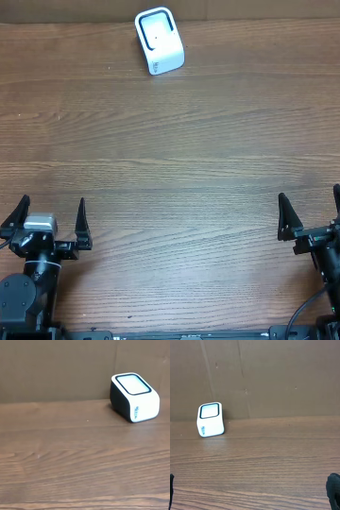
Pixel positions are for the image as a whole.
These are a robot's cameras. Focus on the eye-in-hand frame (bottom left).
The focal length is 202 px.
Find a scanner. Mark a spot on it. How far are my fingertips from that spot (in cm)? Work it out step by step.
Where the fingertips would meet: pixel (69, 497), depth ≈ 9.5 cm
Scanner: pixel (134, 397), depth ≈ 47.9 cm
Forward = object depth − fingertip depth = 47.9 − 9.5 = 38.4 cm
Right of the fingertips ≈ 15.2 cm
Down from the fingertips ≈ -10.2 cm
Straight-line distance = √(forward² + right² + down²) = √(38.4² + 15.2² + (-10.2)²) = 42.5 cm
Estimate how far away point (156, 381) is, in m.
0.62
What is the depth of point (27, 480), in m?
0.34
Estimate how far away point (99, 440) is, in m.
0.43
